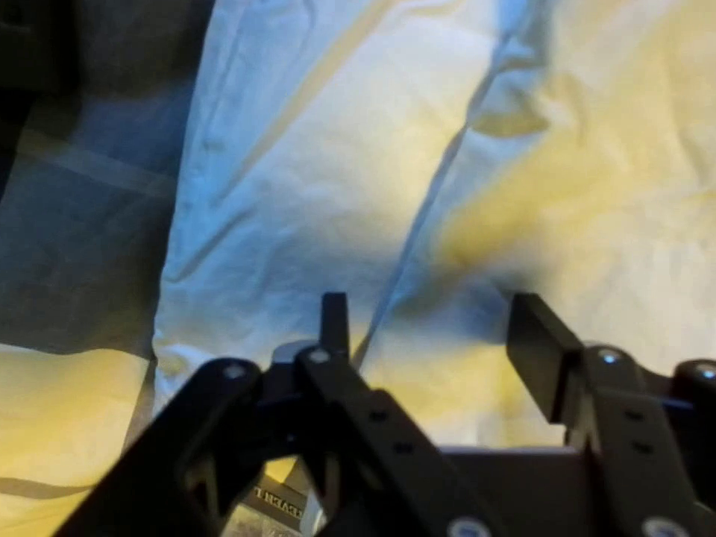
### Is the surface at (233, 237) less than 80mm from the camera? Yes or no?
no

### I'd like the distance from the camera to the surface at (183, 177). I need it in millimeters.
180mm

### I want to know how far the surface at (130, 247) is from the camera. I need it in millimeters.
205mm

